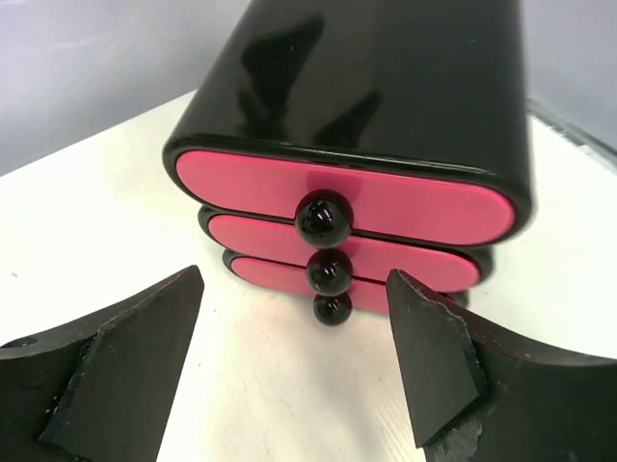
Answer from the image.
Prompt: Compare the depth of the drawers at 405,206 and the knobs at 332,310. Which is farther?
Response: The knobs.

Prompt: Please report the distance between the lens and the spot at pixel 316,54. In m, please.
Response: 0.215 metres.

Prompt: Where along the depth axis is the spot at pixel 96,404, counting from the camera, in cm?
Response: 7.7 centimetres.

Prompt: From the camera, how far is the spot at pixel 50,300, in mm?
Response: 358 millimetres.

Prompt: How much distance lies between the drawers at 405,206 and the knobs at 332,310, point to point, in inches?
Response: 4.7 inches.

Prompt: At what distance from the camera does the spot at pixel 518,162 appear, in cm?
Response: 17.1 centimetres.

